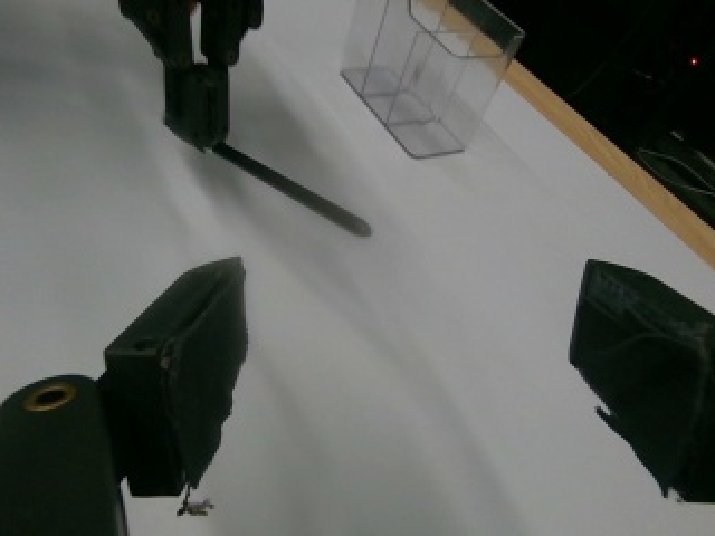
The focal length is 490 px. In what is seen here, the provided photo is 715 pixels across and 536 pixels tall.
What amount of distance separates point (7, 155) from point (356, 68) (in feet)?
0.852

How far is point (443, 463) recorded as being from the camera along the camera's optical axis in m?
0.229

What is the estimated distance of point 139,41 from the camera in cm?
38.5

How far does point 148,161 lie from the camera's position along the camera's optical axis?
0.306 m

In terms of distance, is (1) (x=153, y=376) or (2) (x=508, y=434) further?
(2) (x=508, y=434)

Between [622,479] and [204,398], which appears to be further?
[622,479]

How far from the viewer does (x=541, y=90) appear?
566 mm

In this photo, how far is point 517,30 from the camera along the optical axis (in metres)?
0.331

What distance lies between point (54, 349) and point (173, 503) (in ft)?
0.292

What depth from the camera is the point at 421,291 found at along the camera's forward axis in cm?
29.4

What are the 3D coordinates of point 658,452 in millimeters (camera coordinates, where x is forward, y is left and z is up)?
(75, -47, -29)

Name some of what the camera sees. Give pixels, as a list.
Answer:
- clear organiser (427, 70)
- pen (296, 193)

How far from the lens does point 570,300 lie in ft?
1.057

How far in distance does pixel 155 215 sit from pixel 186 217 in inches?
0.67

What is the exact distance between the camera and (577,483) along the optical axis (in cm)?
23.9

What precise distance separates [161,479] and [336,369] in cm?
17.9

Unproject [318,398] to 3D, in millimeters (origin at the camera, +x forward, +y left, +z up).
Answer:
(235, 19, -63)

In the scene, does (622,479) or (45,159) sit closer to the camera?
(622,479)
